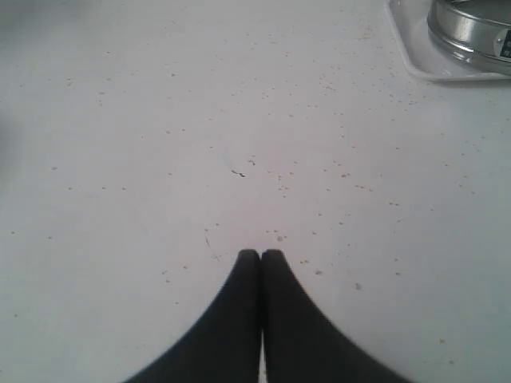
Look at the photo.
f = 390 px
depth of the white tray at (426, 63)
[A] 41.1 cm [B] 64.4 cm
[A] 41.1 cm
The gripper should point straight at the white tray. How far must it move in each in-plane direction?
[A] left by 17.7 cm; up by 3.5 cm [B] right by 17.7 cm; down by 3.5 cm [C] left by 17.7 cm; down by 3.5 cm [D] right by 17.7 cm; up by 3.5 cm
[D] right by 17.7 cm; up by 3.5 cm
